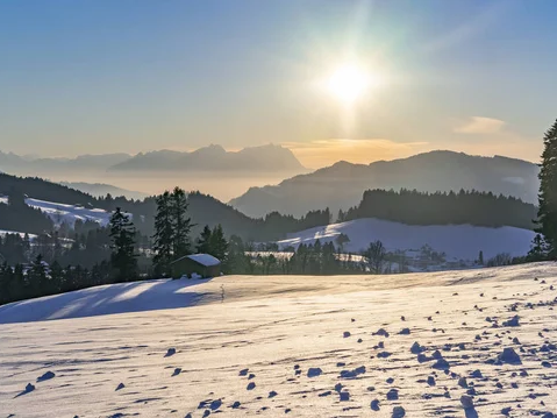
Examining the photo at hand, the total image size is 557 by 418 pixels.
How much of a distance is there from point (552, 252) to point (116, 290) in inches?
1734

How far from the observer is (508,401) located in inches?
279

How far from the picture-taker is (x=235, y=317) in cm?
1992

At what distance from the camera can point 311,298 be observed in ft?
91.4

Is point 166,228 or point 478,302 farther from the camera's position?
point 166,228

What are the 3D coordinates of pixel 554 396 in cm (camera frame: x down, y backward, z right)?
(240, -708, 353)

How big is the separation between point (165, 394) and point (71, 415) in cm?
154

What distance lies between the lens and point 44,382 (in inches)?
415

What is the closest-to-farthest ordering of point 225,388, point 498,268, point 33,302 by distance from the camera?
point 225,388
point 498,268
point 33,302

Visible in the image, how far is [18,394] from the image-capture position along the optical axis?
972 centimetres

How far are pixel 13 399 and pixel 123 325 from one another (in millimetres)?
9479

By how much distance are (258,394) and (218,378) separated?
5.17 feet

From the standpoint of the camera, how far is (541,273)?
30988 millimetres

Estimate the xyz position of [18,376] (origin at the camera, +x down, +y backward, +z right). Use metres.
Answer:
(3.47, -11.11, -5.39)

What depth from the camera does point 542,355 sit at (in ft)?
30.3

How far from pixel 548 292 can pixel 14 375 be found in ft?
51.7

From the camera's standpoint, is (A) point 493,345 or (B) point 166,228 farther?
(B) point 166,228

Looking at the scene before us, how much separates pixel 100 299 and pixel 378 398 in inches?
1822

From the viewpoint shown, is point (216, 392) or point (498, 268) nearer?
point (216, 392)

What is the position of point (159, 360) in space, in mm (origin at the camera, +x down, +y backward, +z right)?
(3420, -12228, -2685)

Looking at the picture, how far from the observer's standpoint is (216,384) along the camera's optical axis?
9.52 m

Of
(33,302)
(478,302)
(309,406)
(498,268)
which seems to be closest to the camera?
(309,406)

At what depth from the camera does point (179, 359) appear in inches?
480
